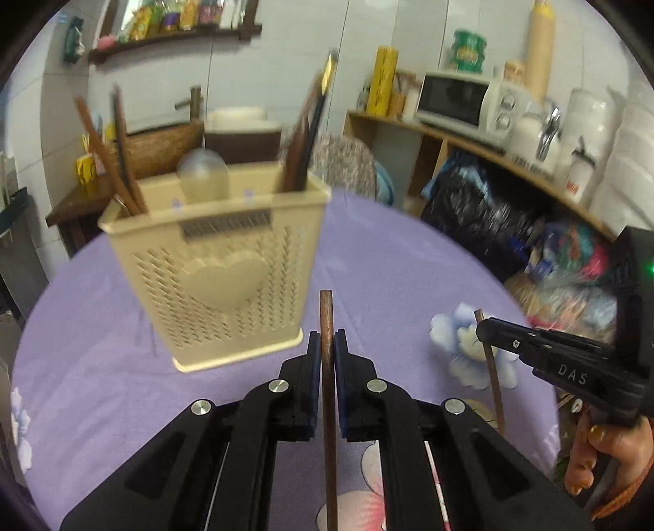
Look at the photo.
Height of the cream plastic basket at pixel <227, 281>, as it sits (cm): 15
